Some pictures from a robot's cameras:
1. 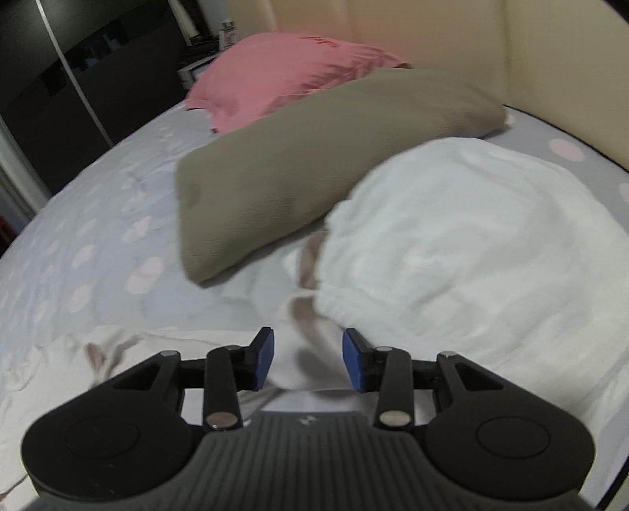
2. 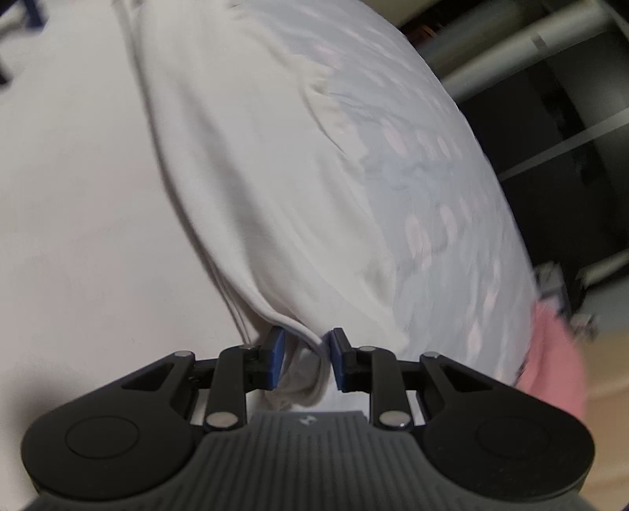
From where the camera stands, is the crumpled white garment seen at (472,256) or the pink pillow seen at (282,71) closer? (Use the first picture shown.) crumpled white garment
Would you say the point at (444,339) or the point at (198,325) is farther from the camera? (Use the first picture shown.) point at (198,325)
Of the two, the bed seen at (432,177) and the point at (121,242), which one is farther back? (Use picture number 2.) bed seen at (432,177)
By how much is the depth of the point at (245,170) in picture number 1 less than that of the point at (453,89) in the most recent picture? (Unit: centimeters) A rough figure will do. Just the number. 154
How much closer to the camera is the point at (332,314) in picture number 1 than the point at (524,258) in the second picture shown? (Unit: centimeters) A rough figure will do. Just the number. 87
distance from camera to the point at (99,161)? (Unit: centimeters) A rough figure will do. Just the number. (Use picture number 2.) 13
